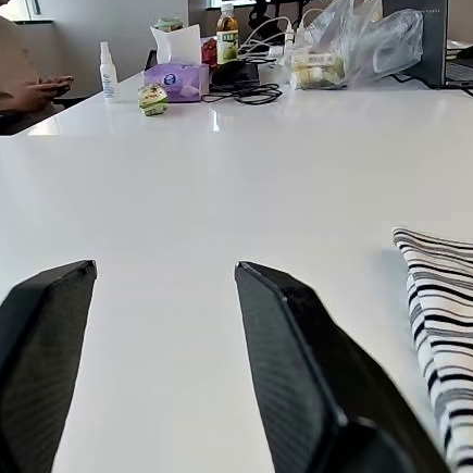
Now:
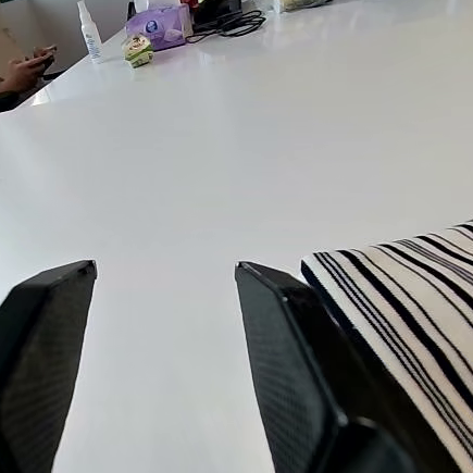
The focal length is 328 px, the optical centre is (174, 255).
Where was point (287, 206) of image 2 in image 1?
hidden
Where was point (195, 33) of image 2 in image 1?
[211, 92]
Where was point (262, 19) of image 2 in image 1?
[279, 92]
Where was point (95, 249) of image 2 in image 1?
hidden
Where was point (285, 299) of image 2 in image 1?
on the gripper
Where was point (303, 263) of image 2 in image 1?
hidden
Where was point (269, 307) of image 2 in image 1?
on the gripper
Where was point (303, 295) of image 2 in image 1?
on the gripper
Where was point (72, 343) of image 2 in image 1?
on the gripper
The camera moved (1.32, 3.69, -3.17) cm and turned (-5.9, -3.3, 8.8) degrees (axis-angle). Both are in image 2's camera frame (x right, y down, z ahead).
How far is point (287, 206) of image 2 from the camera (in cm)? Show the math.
Same point in image 1: hidden, so can't triangulate
Estimated depth ~ 21.5 cm
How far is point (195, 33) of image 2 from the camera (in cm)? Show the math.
Same point in image 1: (211, 92)
Lens distortion: small
With the camera's turn undone = (211, 92) rotated by (5.9, 3.3, -8.8) degrees = (203, 41)
Shift in x = 203 - 195 = 8 px, too small to triangulate
Estimated depth ~ 69.3 cm
